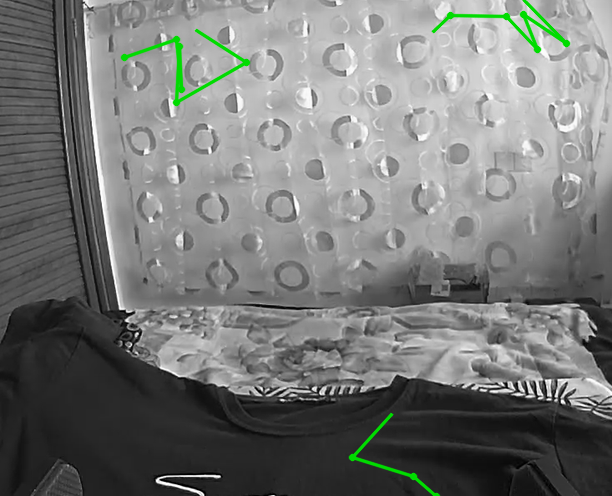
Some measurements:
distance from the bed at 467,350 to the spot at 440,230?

Roughly 99 centimeters

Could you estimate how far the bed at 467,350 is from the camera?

Roughly 123 centimeters

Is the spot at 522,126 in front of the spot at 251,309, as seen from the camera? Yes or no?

No

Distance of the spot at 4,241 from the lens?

Roughly 109 centimeters

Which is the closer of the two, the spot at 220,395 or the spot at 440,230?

The spot at 220,395

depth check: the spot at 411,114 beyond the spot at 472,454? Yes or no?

Yes

